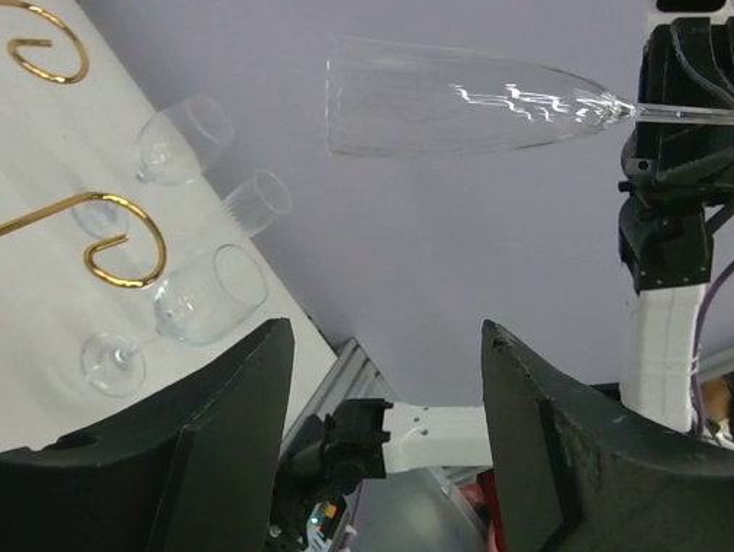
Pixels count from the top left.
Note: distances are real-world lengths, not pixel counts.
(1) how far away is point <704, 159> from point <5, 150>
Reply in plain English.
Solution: 65.3 cm
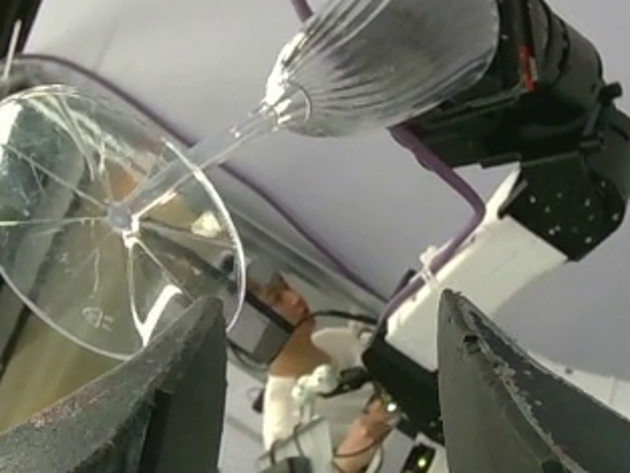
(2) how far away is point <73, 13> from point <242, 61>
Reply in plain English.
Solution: 21.3 cm
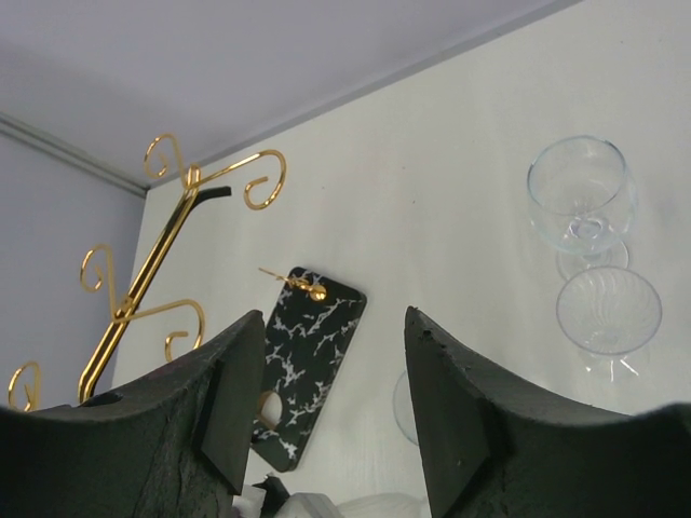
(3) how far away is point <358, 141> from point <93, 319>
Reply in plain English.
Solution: 68.2 cm
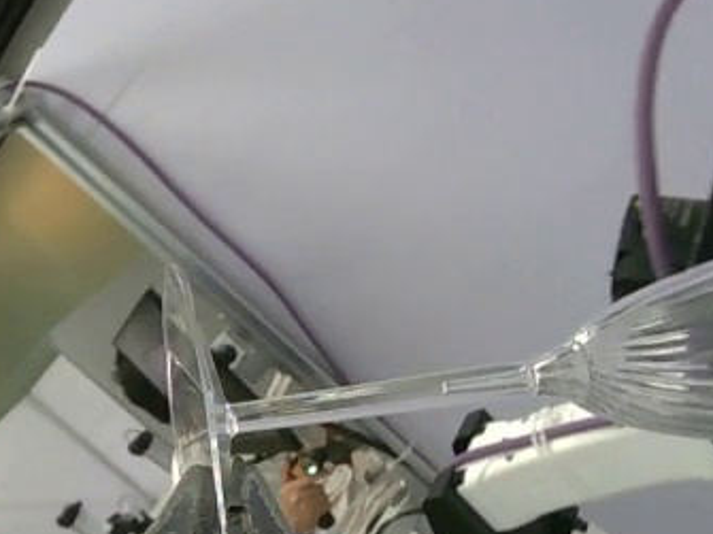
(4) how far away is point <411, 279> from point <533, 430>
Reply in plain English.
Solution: 32.7 cm
